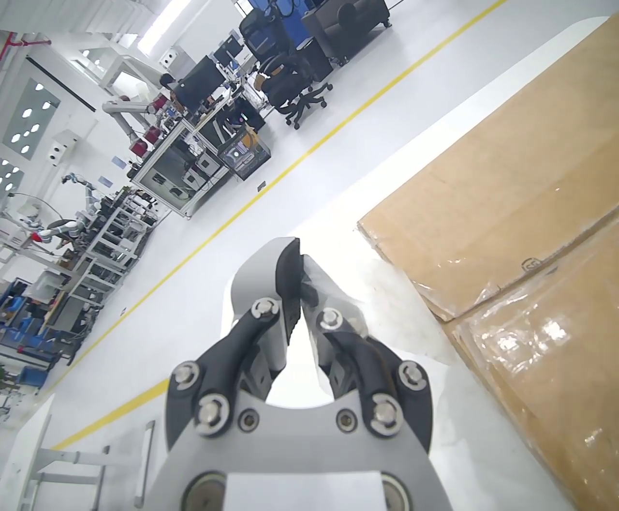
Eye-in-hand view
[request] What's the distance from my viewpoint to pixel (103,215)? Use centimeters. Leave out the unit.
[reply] 417.1
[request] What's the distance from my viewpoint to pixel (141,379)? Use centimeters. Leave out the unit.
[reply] 188.3
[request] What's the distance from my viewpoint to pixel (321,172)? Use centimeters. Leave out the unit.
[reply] 185.7
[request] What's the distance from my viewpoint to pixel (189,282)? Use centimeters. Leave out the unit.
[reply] 231.6
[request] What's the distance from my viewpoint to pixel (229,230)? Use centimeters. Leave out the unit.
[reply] 236.4
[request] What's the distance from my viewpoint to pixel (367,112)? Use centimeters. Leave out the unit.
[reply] 191.5
